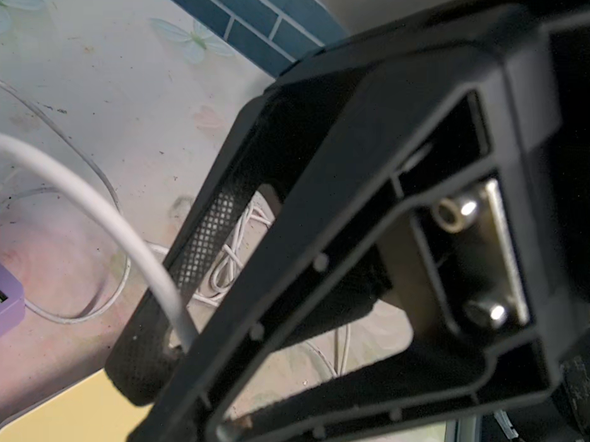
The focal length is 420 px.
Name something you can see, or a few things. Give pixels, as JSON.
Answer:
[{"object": "white cable", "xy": [44, 168]}]

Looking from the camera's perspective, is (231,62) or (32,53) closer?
(32,53)

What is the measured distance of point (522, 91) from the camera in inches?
2.89

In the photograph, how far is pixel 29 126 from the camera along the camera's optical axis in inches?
14.23

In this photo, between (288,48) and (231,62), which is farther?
(288,48)

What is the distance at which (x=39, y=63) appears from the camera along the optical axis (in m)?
0.407

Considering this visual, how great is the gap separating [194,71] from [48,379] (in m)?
0.384

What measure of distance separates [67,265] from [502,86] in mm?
320

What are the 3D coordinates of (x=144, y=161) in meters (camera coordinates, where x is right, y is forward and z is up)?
(-0.150, 0.406, 0.054)

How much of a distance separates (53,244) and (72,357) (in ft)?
0.290

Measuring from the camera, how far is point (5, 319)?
249 millimetres

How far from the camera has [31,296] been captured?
28.1cm

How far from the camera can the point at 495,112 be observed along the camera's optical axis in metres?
0.072

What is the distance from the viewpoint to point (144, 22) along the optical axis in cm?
53.1

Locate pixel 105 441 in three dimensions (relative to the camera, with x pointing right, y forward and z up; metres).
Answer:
(-0.113, 0.228, -0.123)

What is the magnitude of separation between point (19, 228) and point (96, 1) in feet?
1.065

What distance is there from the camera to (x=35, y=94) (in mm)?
383

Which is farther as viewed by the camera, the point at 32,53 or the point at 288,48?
the point at 288,48
